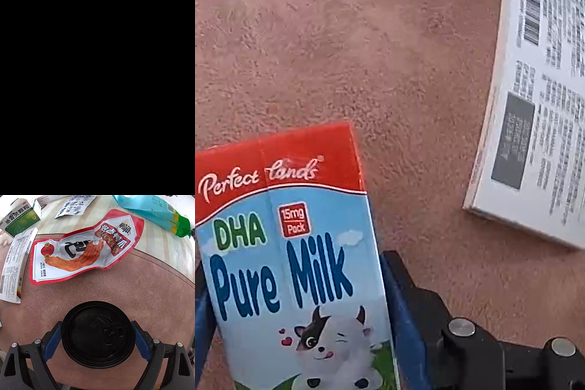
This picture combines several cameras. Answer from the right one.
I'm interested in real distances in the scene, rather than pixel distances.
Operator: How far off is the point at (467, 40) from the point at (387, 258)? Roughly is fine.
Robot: 10cm or so.
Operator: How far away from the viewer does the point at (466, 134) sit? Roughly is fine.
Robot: Estimated at 14cm.
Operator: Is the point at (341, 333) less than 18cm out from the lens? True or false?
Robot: True
